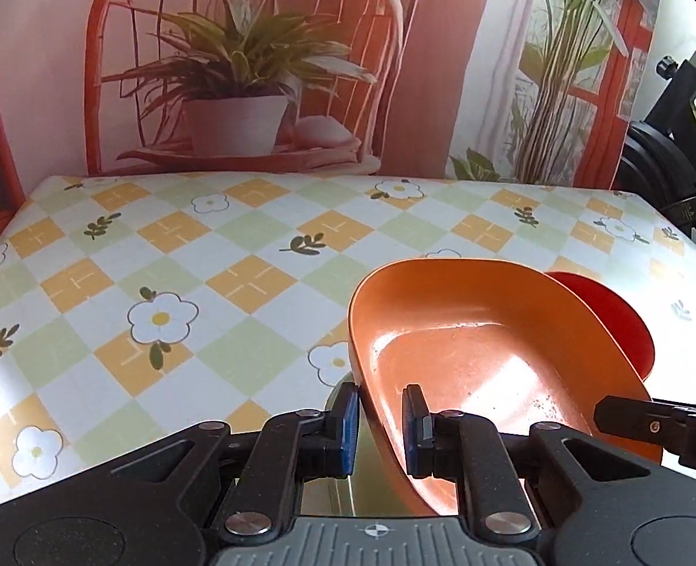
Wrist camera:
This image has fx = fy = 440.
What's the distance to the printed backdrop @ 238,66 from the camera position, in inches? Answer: 19.4 inches
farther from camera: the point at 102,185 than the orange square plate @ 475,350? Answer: Yes
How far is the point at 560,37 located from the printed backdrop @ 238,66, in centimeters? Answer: 49.4 centimeters
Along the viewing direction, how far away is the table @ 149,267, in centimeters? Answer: 36.0 centimeters
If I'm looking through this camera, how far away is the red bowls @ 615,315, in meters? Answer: 0.307 meters
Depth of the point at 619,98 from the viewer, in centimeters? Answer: 65.5 centimeters
